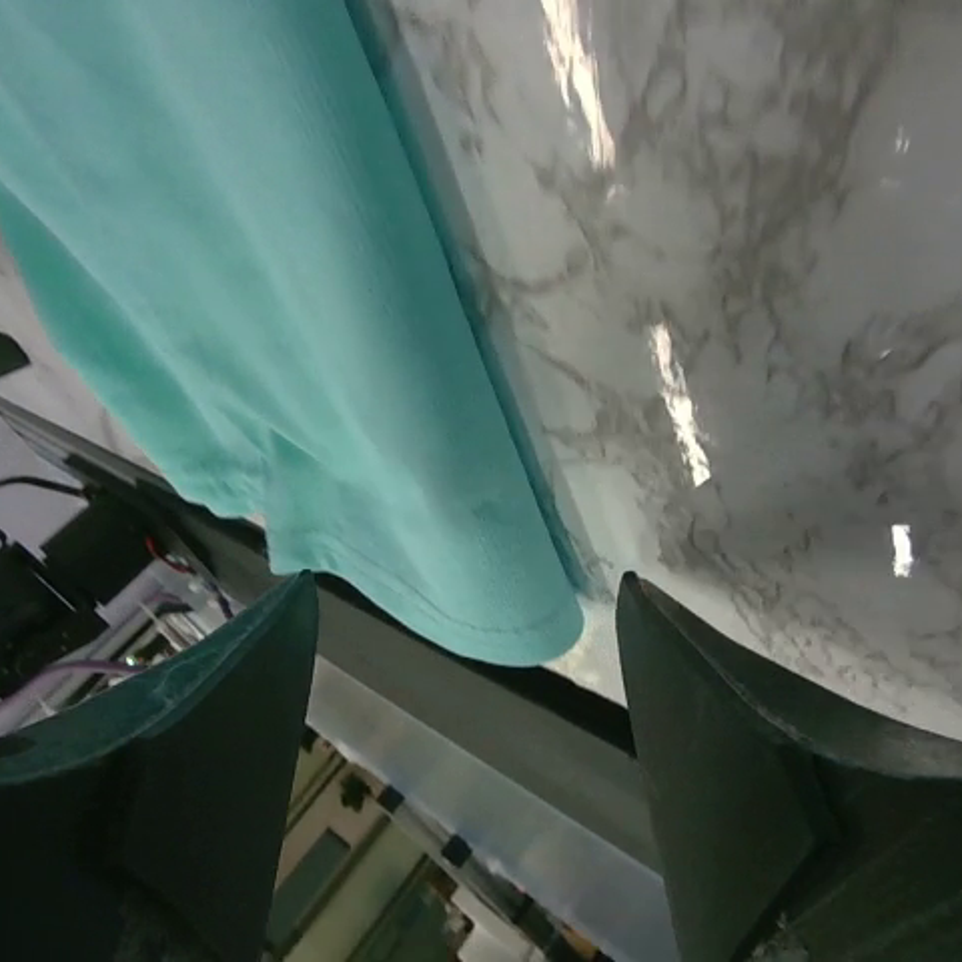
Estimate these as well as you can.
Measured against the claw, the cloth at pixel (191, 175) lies left.
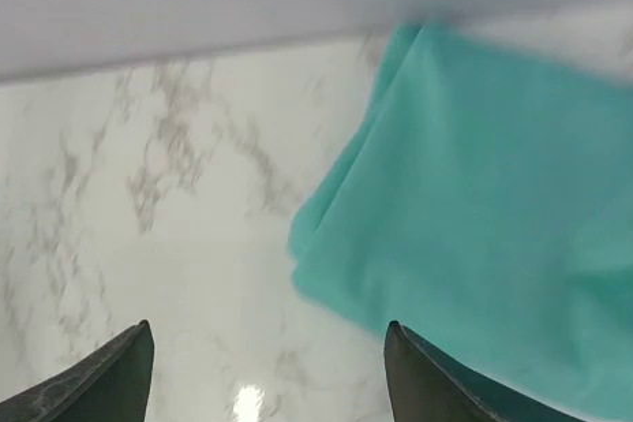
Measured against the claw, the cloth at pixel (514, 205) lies right.
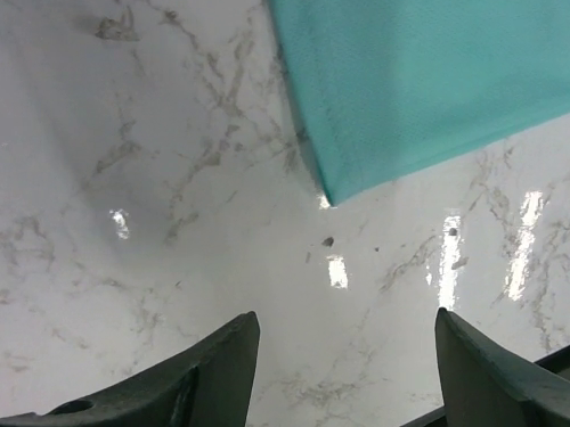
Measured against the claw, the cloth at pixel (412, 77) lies right.
